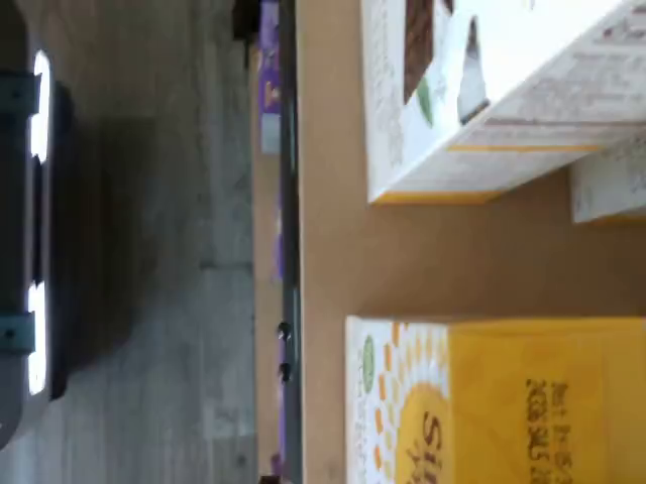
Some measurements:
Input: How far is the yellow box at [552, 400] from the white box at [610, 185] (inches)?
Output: About 6.0 inches.
